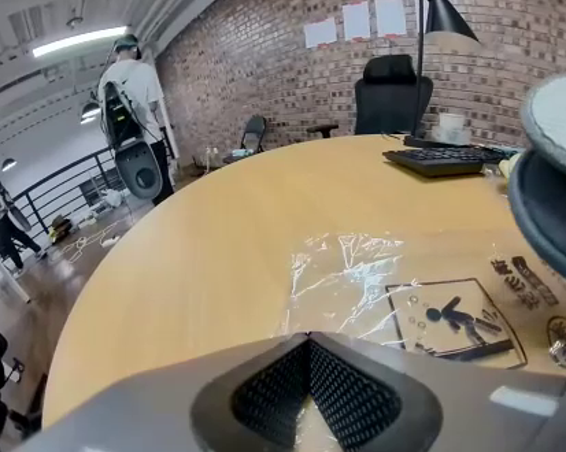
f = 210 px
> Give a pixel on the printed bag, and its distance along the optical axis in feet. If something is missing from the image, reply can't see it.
x=417, y=299, 0.4 feet
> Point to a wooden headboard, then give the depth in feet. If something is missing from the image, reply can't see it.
can't see it
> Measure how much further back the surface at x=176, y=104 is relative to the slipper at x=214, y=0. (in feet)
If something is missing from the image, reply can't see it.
can't see it
